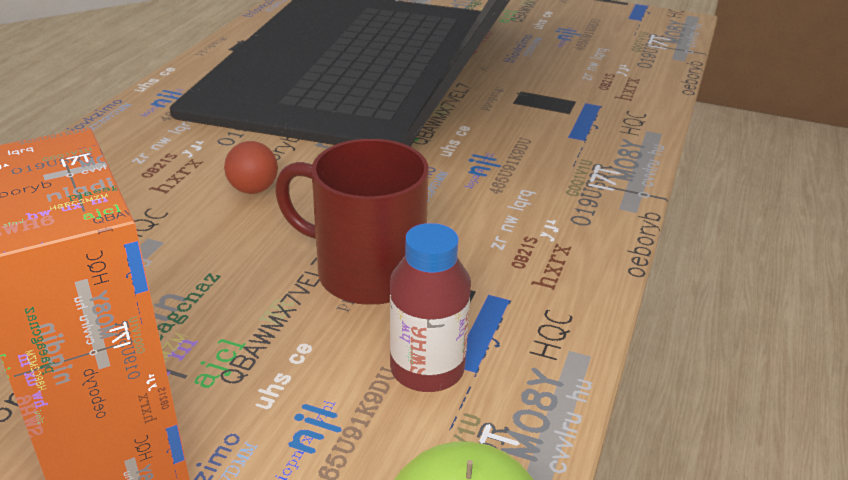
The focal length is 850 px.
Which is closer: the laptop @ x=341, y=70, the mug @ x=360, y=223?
The mug.
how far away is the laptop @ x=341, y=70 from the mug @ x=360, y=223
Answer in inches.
About 14.2 inches.
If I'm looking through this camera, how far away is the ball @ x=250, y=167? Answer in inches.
About 26.3 inches.
